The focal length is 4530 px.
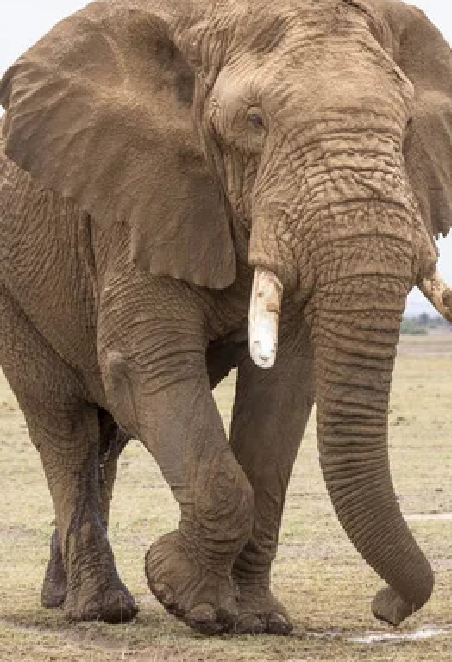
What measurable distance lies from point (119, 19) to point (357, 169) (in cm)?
353

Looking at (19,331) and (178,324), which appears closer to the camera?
(178,324)

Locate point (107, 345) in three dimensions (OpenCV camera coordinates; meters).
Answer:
(-0.51, 0.06, 19.62)

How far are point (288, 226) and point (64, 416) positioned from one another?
5677 mm

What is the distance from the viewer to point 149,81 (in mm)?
19834

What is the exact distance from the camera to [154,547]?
1950cm

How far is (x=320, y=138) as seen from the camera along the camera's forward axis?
17131mm

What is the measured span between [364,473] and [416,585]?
2.42ft

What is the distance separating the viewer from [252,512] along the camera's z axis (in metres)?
19.2

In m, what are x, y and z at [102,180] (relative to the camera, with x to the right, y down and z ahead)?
(-0.54, -0.66, 19.65)

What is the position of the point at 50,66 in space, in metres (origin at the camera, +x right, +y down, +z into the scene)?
(-0.78, -1.18, 20.21)

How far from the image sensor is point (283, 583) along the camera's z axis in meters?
23.2

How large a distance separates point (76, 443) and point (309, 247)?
234 inches

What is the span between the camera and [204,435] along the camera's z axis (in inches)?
742

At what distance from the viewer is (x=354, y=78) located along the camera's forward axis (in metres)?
17.4

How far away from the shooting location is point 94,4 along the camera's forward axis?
67.3ft

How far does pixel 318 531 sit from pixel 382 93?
36.6 feet

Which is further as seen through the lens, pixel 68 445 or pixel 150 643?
pixel 68 445

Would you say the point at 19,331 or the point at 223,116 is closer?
the point at 223,116

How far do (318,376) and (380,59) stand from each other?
1418 mm

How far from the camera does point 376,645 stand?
729 inches
